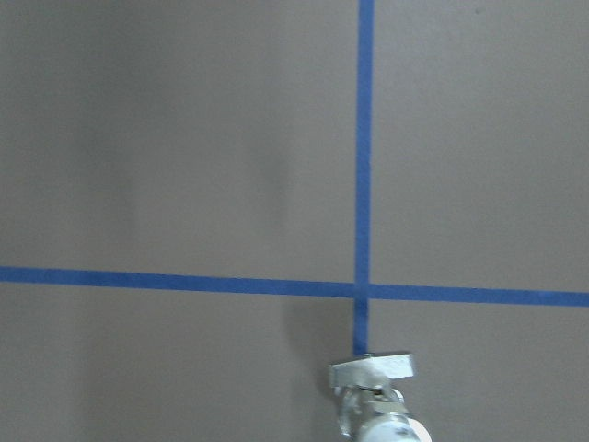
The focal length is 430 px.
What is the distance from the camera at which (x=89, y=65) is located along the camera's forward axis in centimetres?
27.2

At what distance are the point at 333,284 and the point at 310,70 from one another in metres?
0.141

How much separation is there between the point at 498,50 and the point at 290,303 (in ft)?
0.711

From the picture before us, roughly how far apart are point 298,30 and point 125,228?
6.70 inches

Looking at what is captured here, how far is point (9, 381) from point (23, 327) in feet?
0.123

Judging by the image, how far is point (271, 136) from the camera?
0.914 ft

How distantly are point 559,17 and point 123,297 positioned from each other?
0.342 meters

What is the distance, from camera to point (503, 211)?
0.940 ft

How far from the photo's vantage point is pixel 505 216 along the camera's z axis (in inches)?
11.29

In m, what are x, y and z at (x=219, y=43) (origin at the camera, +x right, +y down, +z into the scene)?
(-0.048, -0.115, 0.274)

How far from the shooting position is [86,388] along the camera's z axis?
0.280 meters

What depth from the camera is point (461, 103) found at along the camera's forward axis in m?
0.282

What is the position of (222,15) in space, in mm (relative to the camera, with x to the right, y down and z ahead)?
(-46, -133, 273)

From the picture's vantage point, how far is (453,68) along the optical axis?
0.281m

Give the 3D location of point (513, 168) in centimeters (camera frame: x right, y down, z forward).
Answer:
(14.6, -3.6, 28.6)

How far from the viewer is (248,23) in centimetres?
27.4

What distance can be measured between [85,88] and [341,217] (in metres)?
0.185

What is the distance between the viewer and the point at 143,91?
0.898 feet
